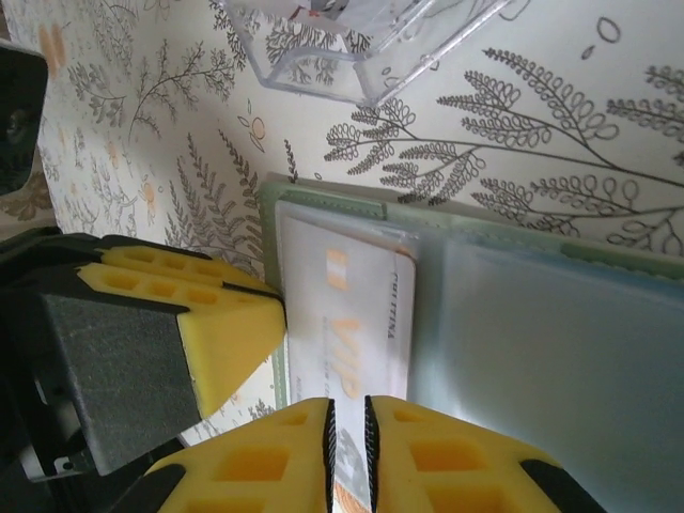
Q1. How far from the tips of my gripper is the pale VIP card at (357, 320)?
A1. 3.3 cm

